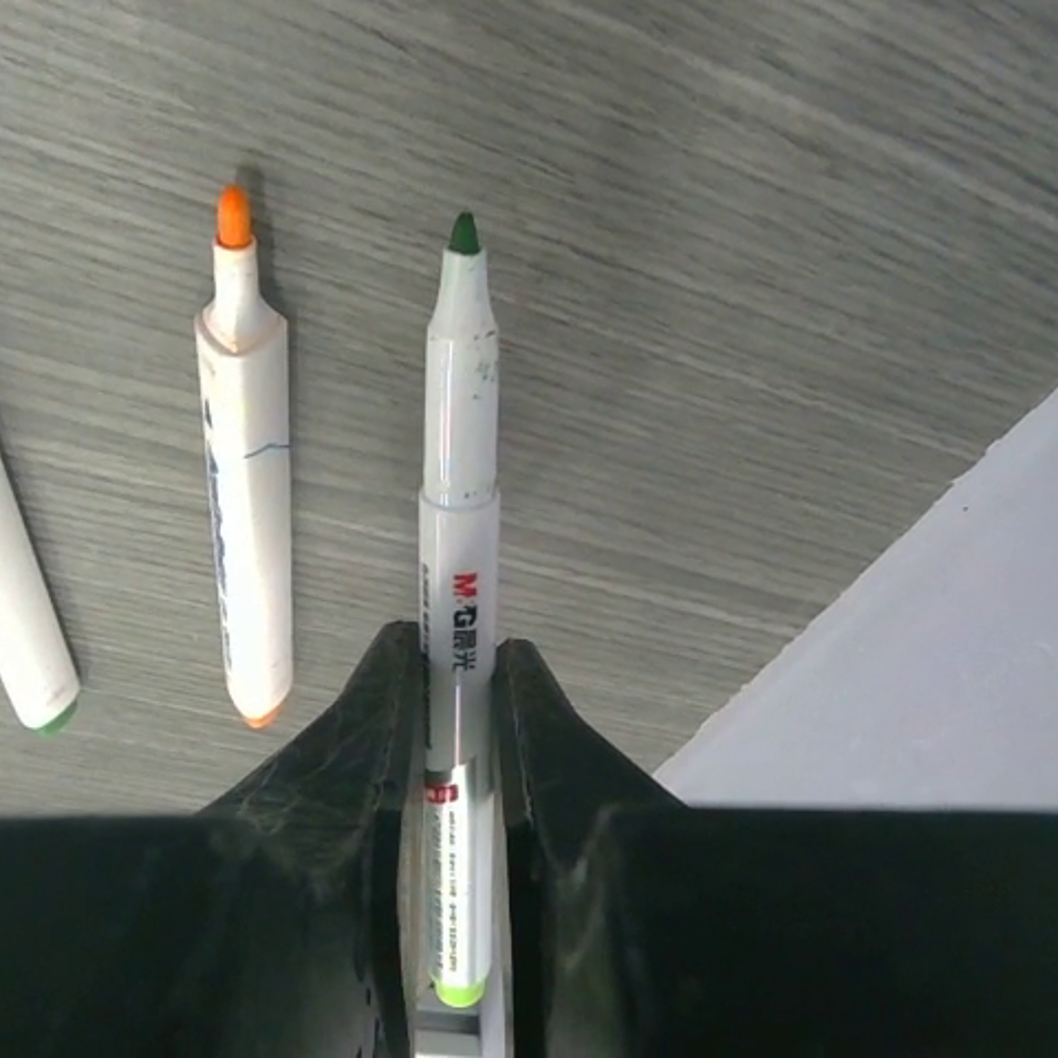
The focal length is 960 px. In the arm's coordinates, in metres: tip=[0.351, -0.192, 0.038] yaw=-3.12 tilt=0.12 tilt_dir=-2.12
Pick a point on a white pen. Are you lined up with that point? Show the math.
White pen: pixel (461, 329)
Where the gripper would land: (461, 656)
Error right in the image ~ 0.001 m
Error up in the image ~ 0.062 m
Image right, in the arm's axes = (cos(yaw), sin(yaw)) = (cos(-3.12), sin(-3.12)) = (-1.000, -0.022)
Image up, in the arm's axes = (-sin(yaw), cos(yaw)) = (0.022, -1.000)
Move = error right * image right + error up * image up = 0.001 * (-1.000, -0.022) + 0.062 * (0.022, -1.000) = (0.000, -0.062) m
Target = tip + move = (0.351, -0.192) + (0.000, -0.062) = (0.351, -0.254) m
Distance to move = sqrt(0.000**2 + (-0.062)**2) = 0.062 m
Lined up (within 0.02 m)? 0.062 >= 0.02, so no
